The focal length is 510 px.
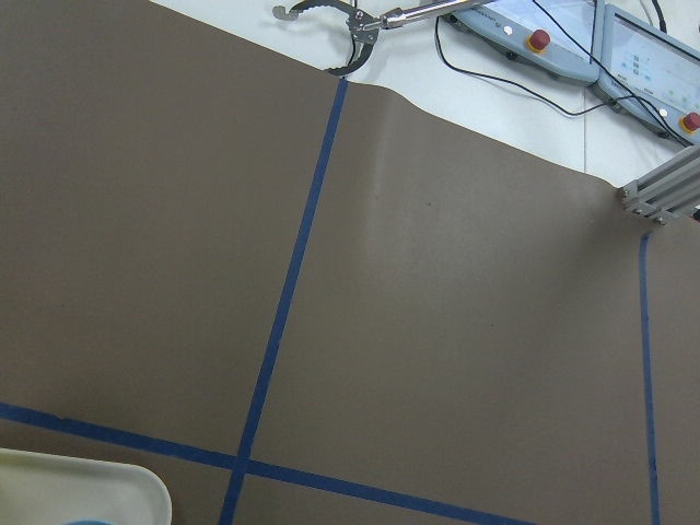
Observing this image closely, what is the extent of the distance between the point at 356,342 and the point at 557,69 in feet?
1.988

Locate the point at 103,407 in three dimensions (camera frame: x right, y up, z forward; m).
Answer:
(-0.181, -0.104, 0.373)

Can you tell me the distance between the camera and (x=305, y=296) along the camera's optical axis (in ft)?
1.484

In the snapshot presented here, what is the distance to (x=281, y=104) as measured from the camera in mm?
516

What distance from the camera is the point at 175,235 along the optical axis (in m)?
0.434

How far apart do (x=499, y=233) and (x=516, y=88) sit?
0.359 metres

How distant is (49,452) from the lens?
0.353 metres

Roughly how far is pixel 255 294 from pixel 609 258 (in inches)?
16.11

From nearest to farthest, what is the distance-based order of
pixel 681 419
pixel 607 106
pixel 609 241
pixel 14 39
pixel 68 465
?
pixel 68 465 → pixel 14 39 → pixel 681 419 → pixel 609 241 → pixel 607 106

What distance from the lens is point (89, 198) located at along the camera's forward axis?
0.422 metres

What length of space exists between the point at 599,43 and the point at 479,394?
69.0cm

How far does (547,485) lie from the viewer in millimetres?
463

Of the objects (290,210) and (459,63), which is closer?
(290,210)

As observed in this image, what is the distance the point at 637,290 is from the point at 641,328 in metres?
0.046

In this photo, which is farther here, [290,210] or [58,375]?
[290,210]

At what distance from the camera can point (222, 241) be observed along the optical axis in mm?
446

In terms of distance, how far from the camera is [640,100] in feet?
2.740

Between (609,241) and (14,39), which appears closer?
(14,39)

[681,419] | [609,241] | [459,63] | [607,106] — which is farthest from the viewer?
[607,106]

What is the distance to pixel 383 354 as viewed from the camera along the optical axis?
457mm

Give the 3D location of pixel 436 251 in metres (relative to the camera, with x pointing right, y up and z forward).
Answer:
(0.087, 0.015, 0.513)

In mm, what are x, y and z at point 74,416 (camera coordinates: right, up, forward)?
(-198, -108, 365)

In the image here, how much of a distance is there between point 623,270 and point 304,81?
0.418 m
